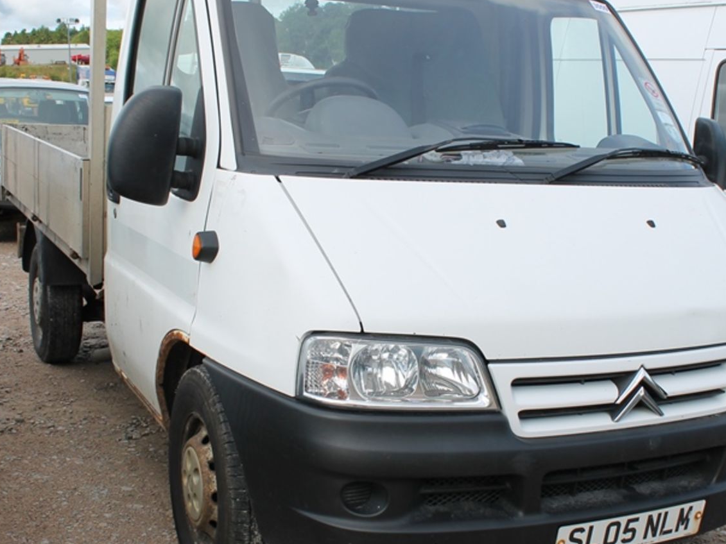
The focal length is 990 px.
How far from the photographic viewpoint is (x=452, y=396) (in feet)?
8.82

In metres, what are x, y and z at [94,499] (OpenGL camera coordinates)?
(-1.15, -0.98, -4.25)

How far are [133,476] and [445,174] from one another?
2.24 m

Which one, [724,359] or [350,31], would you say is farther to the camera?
[350,31]

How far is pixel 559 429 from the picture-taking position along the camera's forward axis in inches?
107

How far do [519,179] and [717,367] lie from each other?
2.85 feet

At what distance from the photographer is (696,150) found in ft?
13.5

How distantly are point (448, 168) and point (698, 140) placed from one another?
148 centimetres

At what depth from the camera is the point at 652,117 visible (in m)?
4.01

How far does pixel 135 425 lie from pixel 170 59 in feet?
7.03

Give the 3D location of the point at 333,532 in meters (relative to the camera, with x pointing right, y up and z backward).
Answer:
(-0.08, -0.71, -2.69)

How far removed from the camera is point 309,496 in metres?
2.70

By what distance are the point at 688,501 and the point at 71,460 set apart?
116 inches

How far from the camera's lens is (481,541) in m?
2.71

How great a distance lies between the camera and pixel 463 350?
269 cm

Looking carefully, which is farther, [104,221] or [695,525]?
[104,221]

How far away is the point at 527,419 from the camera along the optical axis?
8.95 ft

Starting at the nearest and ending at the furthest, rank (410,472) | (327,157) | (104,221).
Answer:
(410,472) → (327,157) → (104,221)

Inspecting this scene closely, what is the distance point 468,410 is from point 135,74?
244 cm

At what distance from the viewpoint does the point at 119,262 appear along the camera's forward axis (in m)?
4.33

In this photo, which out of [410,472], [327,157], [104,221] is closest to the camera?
[410,472]

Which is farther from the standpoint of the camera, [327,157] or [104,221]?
[104,221]

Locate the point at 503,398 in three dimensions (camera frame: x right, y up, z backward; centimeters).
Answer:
(39, -35, -270)
